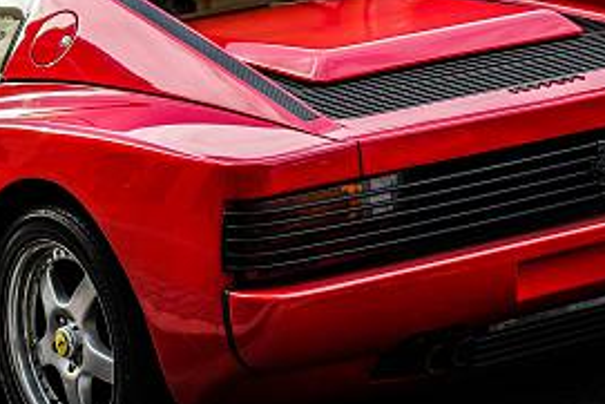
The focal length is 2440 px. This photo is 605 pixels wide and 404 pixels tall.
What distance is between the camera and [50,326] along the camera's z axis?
231 inches

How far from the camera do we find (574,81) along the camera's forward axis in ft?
18.9

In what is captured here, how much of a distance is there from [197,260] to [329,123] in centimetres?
43

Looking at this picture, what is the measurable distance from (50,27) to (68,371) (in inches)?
34.2

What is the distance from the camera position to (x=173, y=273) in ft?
17.5

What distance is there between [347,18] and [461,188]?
3.35 feet

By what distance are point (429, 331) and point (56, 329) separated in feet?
3.14

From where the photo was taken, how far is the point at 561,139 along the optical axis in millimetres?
5594

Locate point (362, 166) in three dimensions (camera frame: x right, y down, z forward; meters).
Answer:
(0.13, -0.08, 5.28)

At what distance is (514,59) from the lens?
5962 mm

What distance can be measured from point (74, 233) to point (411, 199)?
800mm

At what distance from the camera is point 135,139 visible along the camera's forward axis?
5464mm

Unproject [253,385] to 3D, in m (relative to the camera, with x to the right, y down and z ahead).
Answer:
(-0.11, 0.41, 5.44)

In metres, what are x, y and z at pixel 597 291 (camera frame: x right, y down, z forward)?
(0.68, 0.21, 5.67)

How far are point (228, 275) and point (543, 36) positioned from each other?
1282mm

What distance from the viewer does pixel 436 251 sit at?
5415mm

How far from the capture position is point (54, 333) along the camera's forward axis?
19.2 ft

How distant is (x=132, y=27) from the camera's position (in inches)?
231
